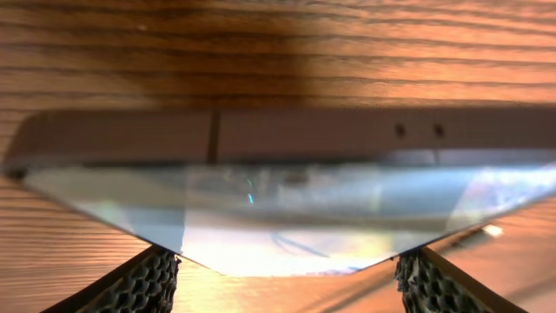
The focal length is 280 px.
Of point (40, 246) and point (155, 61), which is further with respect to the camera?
point (40, 246)

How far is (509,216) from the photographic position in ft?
0.653

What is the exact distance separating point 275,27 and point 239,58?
1.5 centimetres

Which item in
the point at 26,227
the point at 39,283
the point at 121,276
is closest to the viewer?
the point at 121,276

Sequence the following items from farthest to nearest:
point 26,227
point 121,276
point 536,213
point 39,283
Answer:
point 536,213 → point 39,283 → point 26,227 → point 121,276

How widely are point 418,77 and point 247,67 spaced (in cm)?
6.8

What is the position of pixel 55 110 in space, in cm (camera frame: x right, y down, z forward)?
(-7.5, -1.6, 9.4)

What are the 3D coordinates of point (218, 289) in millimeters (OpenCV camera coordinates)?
(-41, 90, 191)

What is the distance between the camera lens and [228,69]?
9.6 centimetres

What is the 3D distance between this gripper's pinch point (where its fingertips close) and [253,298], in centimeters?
13.6

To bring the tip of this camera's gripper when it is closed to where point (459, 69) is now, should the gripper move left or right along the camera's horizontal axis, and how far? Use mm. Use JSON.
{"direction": "right", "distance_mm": 73}

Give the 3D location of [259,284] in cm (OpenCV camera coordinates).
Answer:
(-1.4, 8.9, 19.7)

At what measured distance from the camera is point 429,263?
7.5cm

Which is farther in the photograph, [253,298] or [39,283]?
[253,298]

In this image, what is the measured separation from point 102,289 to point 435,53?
12.8 centimetres

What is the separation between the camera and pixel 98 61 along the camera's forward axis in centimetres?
8.6

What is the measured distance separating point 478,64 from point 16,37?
0.158m

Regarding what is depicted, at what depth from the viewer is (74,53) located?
0.275 feet

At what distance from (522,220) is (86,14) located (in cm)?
28.1

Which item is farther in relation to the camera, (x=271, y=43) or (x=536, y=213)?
(x=536, y=213)

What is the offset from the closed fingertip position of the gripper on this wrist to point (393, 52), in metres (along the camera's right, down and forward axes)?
(0.043, -0.072, 0.007)

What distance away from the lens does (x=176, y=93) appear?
0.098m

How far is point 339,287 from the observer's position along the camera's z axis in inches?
8.83

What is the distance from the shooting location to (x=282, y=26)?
90 mm

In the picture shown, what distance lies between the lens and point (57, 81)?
8.8 cm

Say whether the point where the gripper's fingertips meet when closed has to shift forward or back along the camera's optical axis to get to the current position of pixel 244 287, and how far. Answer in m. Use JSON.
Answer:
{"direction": "forward", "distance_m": 0.101}

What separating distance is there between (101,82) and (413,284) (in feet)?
0.362
